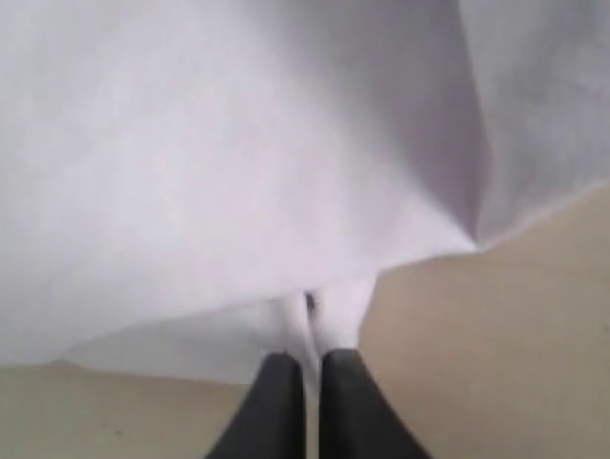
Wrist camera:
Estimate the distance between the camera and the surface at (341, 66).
roughly 0.122 metres
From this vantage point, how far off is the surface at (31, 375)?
roughly 0.194 metres
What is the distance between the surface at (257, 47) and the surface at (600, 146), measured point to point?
roughly 0.062 metres
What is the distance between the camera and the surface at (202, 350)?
roughly 0.152 metres
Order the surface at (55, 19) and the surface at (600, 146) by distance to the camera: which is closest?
the surface at (600, 146)
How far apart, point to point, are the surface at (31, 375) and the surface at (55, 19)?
roughly 0.103 metres
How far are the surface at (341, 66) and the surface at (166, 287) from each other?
roughly 0.053 metres
